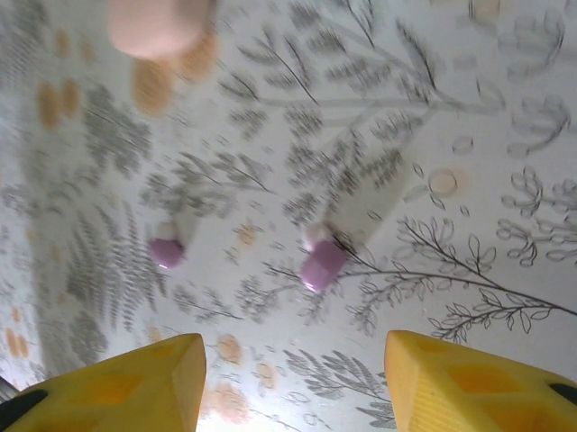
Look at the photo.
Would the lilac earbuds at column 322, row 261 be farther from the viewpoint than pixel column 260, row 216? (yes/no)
No.
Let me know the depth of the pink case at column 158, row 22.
I'd estimate 15.8 cm.
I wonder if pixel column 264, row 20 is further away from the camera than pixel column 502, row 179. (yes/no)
Yes.
